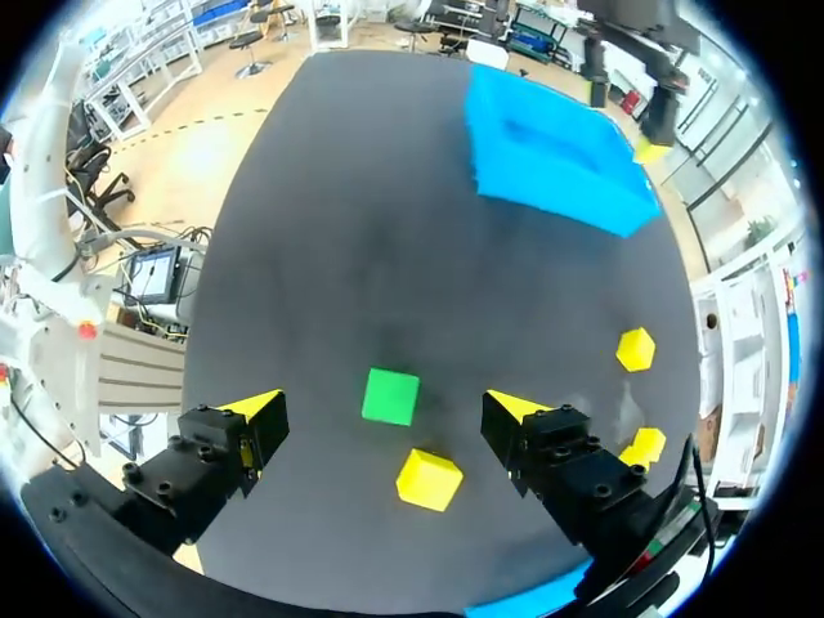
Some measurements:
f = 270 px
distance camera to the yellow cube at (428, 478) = 13.6 cm
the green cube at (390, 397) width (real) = 3.0 cm
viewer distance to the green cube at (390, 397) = 15.0 cm
